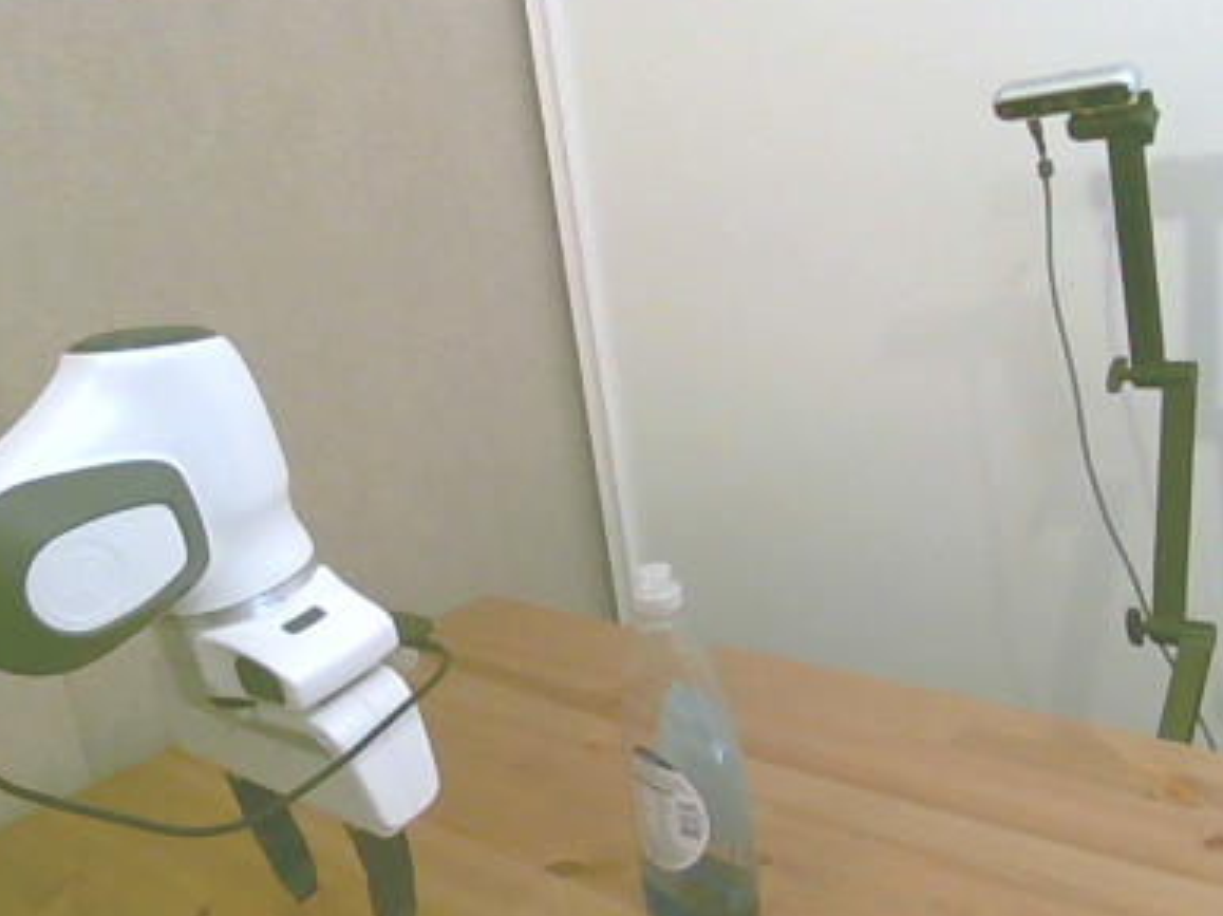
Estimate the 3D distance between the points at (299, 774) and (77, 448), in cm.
20.5
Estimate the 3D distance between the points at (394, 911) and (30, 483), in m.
0.30
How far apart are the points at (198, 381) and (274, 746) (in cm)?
19.8
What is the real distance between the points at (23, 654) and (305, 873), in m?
0.28
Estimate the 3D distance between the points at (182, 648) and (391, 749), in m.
0.11
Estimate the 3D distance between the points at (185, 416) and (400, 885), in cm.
27.7
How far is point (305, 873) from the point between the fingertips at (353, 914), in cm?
4.3
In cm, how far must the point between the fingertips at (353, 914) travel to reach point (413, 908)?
5.3
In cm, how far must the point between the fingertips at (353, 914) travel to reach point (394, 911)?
5.7
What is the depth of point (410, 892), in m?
0.68
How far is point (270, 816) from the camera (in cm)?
71.1
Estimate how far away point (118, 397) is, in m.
0.55
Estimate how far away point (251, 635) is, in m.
0.60
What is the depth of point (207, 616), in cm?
59.6
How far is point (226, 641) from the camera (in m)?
0.59
